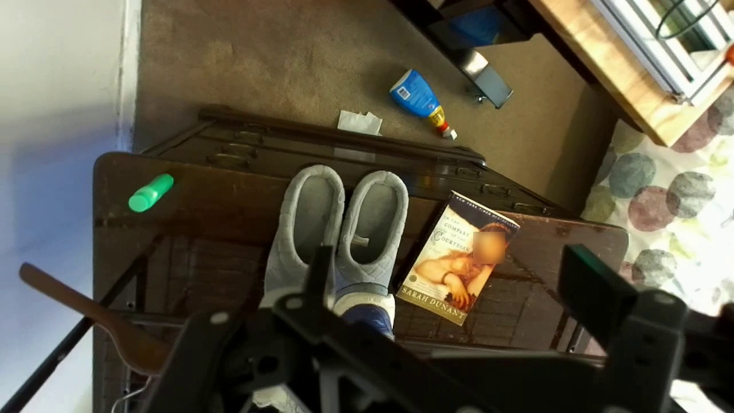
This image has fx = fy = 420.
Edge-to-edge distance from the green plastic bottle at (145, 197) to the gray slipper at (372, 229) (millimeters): 250
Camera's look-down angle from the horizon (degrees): 68
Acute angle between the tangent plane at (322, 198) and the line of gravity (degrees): 89
